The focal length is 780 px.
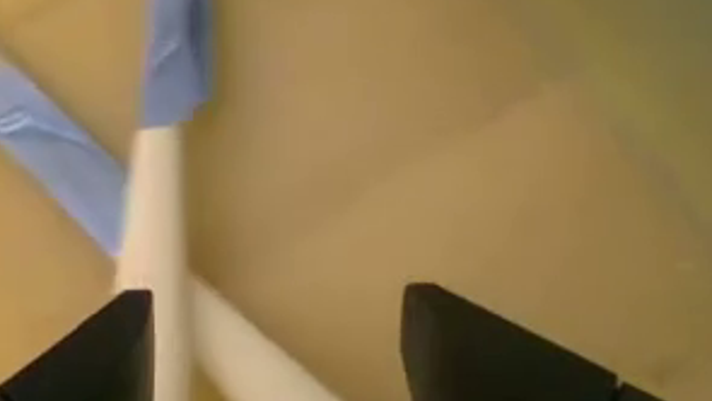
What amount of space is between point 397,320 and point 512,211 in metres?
0.031

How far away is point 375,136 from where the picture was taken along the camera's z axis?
16.7 centimetres

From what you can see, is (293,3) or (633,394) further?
(293,3)

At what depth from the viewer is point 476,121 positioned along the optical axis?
164 mm

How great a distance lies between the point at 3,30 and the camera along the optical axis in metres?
0.184

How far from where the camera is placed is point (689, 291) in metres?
0.153

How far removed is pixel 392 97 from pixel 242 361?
62 millimetres

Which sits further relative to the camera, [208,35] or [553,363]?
[208,35]

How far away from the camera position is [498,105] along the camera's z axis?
164mm

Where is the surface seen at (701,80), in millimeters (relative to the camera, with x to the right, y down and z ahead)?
(63, -22, 159)

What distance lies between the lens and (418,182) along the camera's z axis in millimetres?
163

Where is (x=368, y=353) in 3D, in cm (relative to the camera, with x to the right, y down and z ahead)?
(0.2, 3.0, 15.8)

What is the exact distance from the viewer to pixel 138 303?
3.81 inches

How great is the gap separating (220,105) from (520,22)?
0.212ft

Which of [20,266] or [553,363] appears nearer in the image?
[553,363]

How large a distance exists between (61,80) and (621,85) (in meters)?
0.121

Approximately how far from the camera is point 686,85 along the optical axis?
16.0 cm

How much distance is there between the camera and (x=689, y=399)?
14.9 cm

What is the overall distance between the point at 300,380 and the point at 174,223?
0.041m

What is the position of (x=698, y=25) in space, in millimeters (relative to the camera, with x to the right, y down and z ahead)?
(63, -33, 162)

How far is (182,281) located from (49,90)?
0.060m
